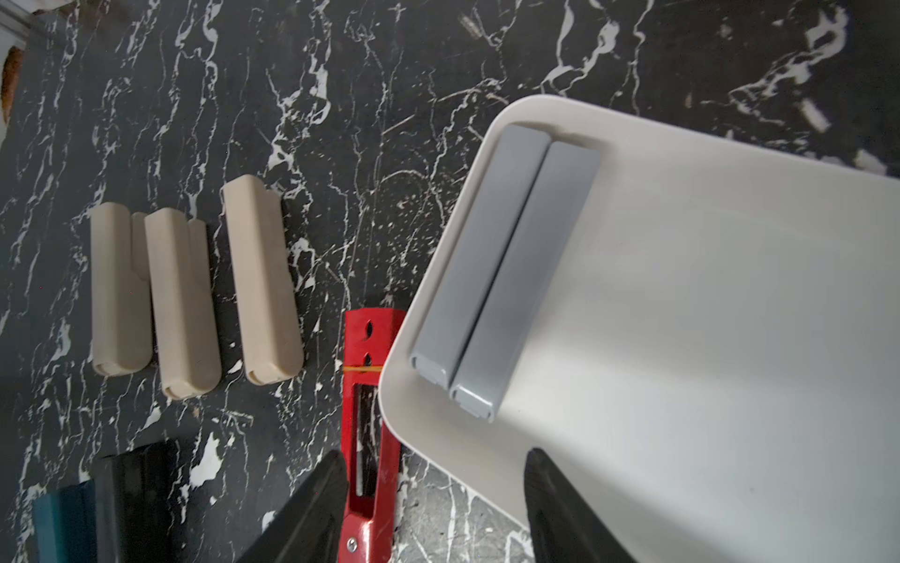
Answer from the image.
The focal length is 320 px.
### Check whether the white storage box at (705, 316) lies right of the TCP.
Yes.

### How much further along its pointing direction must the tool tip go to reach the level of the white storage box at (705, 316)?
About 0.079 metres.

